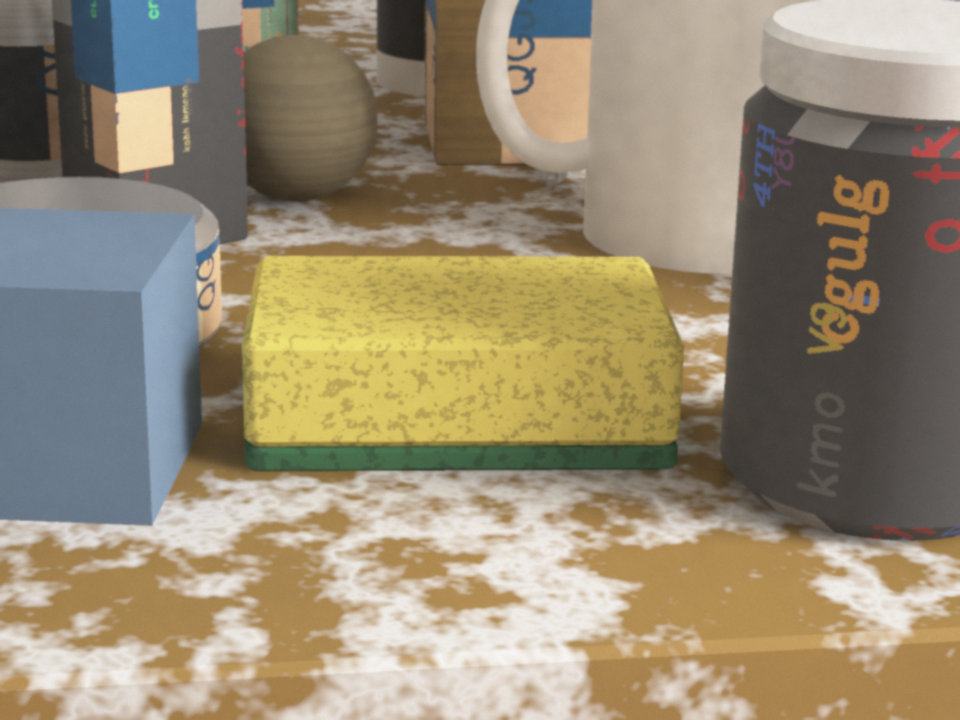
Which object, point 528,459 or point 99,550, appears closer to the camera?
point 99,550

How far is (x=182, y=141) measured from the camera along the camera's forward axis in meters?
0.584

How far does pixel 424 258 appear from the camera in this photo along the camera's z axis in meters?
0.488

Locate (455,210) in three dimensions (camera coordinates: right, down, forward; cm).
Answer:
(-0.8, -5.1, 64.7)

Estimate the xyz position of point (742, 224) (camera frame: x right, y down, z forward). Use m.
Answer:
(0.058, -0.030, 0.414)

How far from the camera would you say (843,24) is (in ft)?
1.312

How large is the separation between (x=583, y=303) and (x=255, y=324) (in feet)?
0.262

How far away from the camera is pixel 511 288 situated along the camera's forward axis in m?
0.467

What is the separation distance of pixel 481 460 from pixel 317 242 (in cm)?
18.7

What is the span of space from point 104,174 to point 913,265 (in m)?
0.287

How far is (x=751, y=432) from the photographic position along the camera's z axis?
419 mm

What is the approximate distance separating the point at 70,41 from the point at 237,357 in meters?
0.135

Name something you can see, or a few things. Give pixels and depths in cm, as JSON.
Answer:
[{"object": "ball", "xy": [305, 117], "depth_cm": 62.0}]

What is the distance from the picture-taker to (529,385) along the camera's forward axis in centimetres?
43.5

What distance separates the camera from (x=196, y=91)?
1.911ft

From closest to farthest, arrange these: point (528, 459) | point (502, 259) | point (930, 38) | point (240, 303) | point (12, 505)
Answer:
point (930, 38)
point (12, 505)
point (528, 459)
point (502, 259)
point (240, 303)

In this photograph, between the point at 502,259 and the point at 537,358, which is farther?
the point at 502,259

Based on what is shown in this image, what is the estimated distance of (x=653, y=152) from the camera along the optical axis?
58.1 cm
